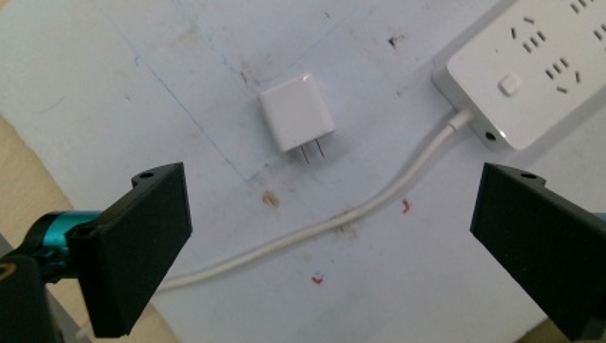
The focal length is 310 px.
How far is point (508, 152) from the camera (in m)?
0.251
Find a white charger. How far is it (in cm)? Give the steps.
Position in the image: (297, 112)
Endpoints: (271, 131), (327, 109)
Span in pixels = sqrt((327 - 271)^2 + (131 - 109)^2) = 60 px
Real span ≈ 4.5 cm
Distance from the camera = focal length * real span / span in pixels = 310 * 4.5 / 60 = 23.2 cm
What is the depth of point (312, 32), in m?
0.257
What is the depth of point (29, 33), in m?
0.269
